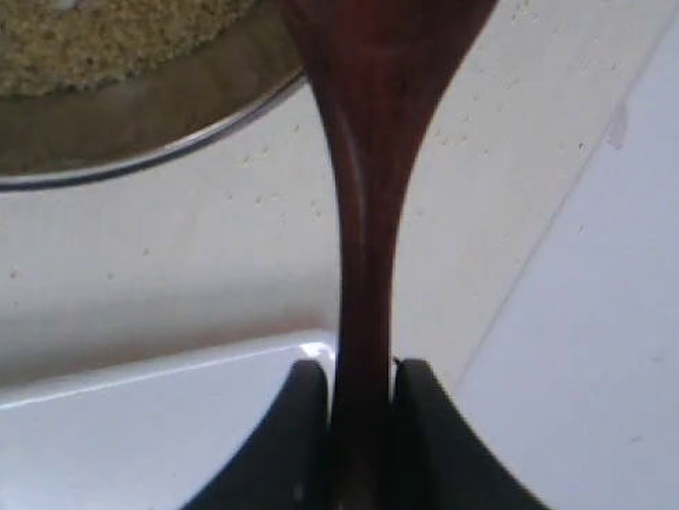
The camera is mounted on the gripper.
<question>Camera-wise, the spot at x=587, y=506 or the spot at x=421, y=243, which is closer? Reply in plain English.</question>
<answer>Looks like the spot at x=421, y=243.</answer>
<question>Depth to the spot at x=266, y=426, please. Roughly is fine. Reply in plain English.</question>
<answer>Approximately 0.09m.</answer>
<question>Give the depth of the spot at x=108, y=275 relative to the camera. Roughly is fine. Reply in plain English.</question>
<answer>0.24m, roughly.</answer>
